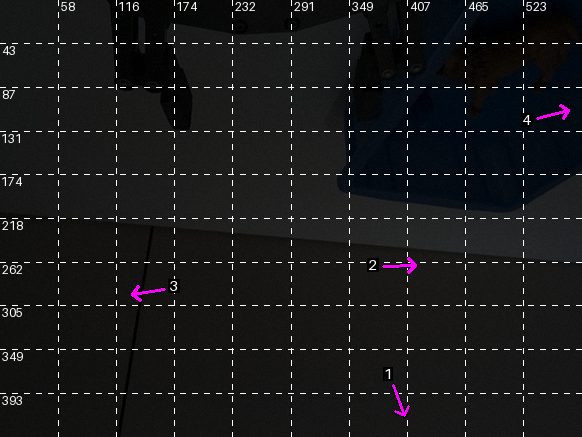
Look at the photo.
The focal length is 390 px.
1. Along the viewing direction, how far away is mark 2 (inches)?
approximately 25.0 inches
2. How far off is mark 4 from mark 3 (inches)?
approximately 20.3 inches
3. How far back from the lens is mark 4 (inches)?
approximately 12.3 inches
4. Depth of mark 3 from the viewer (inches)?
approximately 20.5 inches
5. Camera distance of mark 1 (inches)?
approximately 20.7 inches
